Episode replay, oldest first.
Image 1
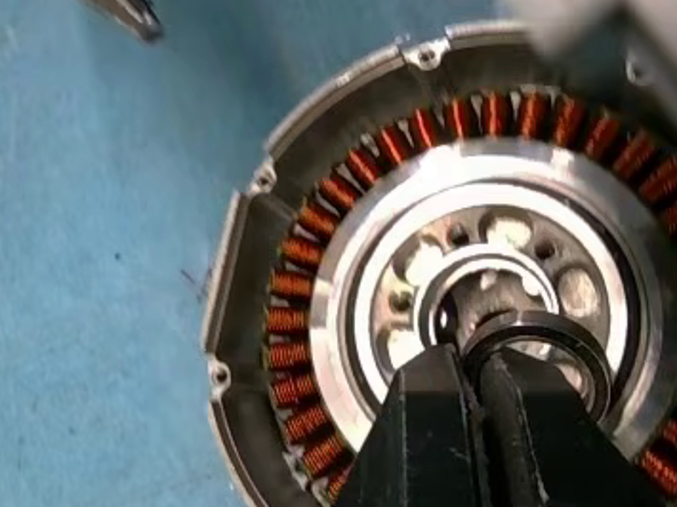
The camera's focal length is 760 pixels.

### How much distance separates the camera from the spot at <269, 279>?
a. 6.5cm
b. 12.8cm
b. 12.8cm

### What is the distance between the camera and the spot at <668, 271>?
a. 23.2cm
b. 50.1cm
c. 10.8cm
c. 10.8cm

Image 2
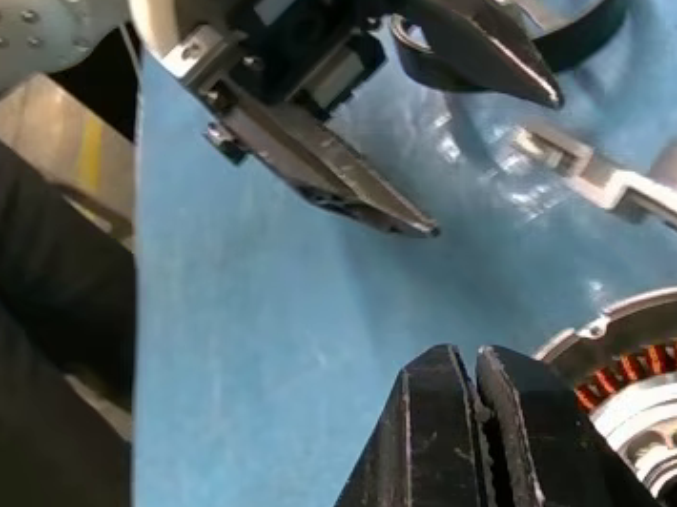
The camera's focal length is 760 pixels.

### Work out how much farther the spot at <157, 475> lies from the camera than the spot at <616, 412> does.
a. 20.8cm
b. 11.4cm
b. 11.4cm

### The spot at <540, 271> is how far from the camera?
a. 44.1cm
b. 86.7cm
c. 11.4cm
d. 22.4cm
d. 22.4cm

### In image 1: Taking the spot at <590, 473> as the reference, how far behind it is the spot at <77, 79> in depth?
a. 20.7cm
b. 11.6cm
b. 11.6cm

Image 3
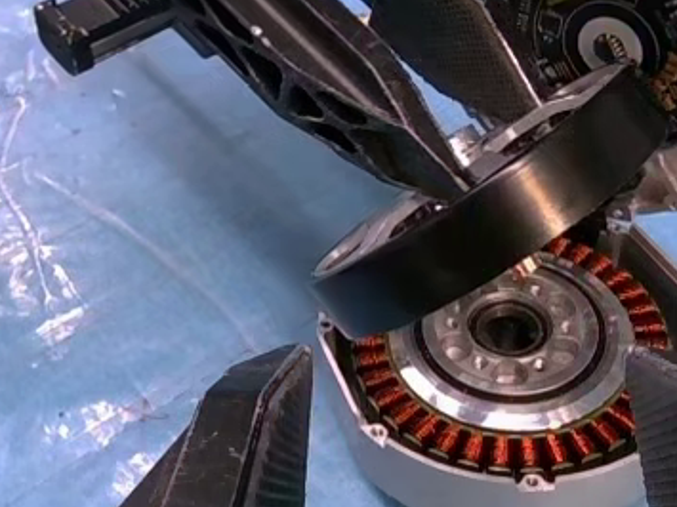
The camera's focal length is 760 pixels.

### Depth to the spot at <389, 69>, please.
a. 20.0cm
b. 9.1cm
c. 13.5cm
c. 13.5cm

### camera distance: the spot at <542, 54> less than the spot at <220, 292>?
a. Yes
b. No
a. Yes

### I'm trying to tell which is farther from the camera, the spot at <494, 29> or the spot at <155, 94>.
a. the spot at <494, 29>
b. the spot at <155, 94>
b. the spot at <155, 94>

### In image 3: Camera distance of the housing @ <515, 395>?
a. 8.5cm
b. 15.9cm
b. 15.9cm

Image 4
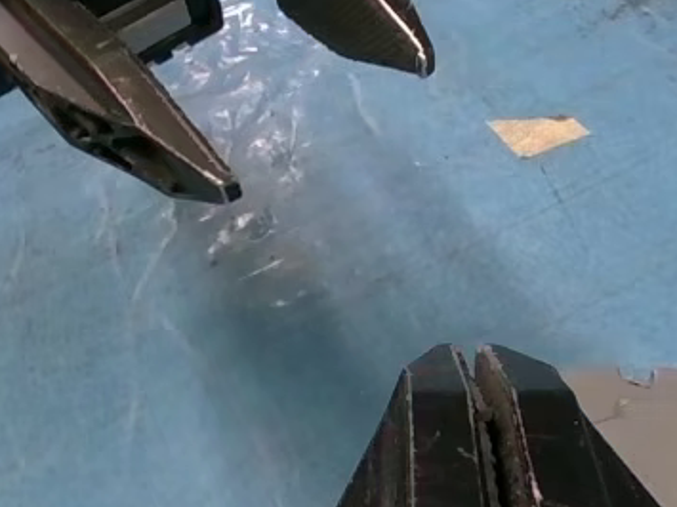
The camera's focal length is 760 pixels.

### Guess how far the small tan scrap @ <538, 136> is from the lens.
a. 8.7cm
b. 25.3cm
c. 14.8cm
b. 25.3cm

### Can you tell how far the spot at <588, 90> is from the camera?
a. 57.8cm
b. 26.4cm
b. 26.4cm

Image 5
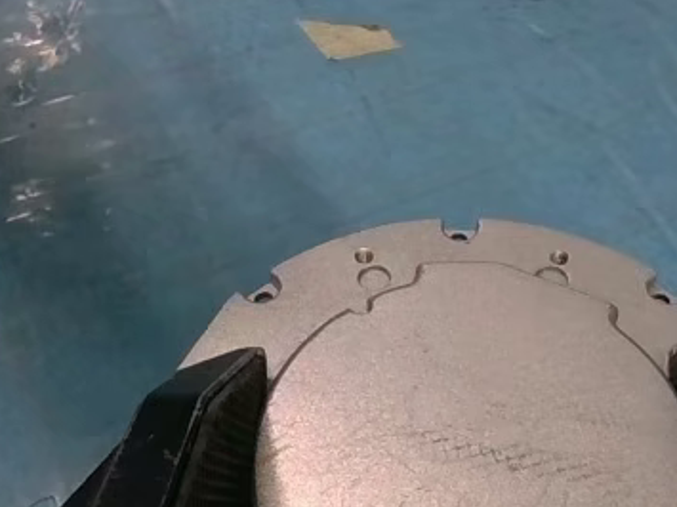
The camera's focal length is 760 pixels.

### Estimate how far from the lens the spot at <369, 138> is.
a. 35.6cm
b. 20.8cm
b. 20.8cm

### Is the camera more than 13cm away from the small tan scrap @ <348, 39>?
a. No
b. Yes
b. Yes

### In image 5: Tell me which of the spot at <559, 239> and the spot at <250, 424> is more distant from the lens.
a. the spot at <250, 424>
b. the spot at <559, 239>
b. the spot at <559, 239>

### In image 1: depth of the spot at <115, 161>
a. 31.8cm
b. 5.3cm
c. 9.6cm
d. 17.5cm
d. 17.5cm

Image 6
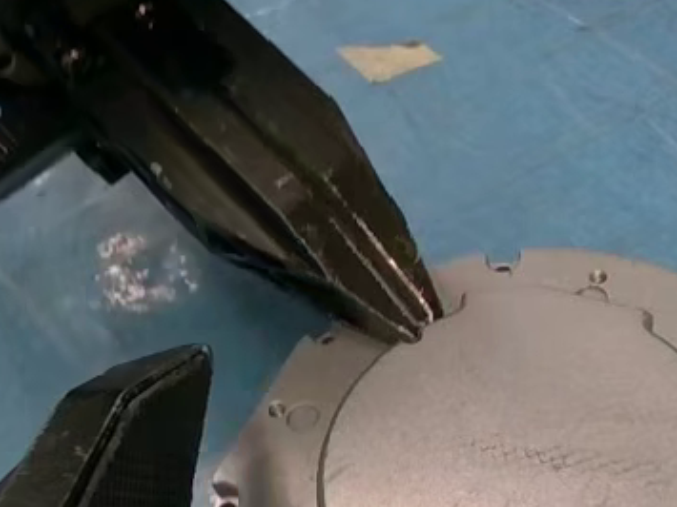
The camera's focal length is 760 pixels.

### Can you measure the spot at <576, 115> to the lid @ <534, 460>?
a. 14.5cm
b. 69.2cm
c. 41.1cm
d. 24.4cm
a. 14.5cm

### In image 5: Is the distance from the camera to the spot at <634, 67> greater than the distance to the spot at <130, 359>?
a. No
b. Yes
b. Yes

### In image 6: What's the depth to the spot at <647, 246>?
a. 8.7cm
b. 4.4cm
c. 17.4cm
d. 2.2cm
c. 17.4cm

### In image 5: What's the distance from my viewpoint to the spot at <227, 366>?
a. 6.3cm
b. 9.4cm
b. 9.4cm

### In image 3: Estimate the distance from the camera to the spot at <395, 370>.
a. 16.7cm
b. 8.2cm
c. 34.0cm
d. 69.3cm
a. 16.7cm

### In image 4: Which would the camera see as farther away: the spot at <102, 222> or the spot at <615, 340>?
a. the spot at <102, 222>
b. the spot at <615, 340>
a. the spot at <102, 222>

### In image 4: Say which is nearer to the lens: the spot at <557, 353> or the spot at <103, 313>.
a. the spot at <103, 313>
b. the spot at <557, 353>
b. the spot at <557, 353>

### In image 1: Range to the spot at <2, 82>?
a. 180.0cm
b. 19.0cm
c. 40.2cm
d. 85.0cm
b. 19.0cm

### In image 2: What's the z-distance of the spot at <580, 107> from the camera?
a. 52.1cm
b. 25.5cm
b. 25.5cm

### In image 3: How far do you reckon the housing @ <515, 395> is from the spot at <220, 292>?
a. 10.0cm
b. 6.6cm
a. 10.0cm

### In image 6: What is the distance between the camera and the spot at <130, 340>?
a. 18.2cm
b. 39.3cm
a. 18.2cm

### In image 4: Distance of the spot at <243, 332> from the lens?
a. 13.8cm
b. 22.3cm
b. 22.3cm

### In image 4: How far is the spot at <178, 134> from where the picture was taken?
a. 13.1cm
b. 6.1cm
a. 13.1cm

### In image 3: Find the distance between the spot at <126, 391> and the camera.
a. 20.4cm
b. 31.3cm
a. 20.4cm

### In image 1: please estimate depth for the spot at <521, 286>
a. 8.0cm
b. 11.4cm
b. 11.4cm

